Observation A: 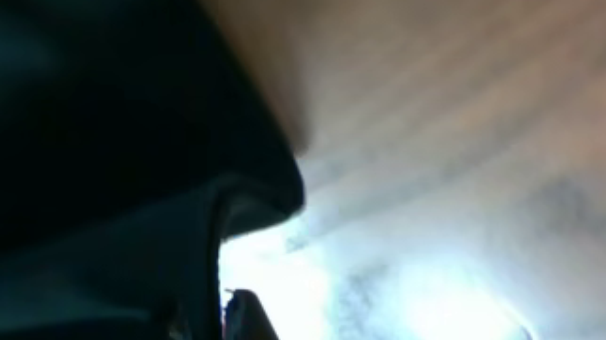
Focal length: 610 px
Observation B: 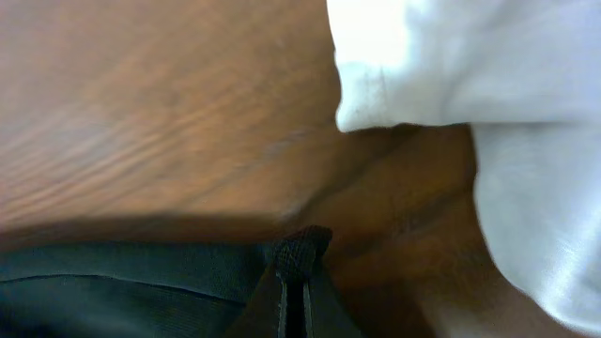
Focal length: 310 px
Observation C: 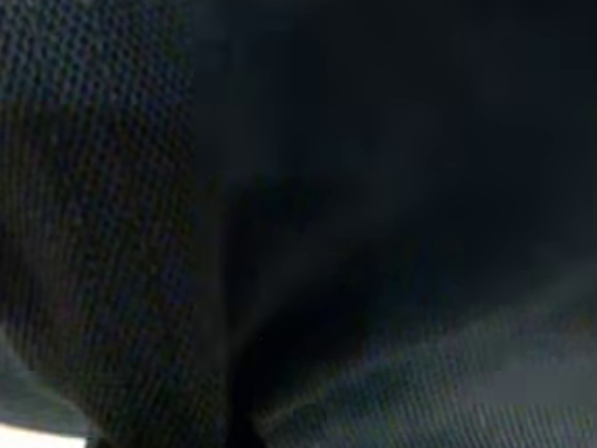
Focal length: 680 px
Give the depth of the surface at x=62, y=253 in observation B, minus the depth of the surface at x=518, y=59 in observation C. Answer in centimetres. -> 6.2 centimeters
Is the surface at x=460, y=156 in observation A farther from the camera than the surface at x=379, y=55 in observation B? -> yes
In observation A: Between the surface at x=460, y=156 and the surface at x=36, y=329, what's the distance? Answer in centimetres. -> around 15.5 centimeters
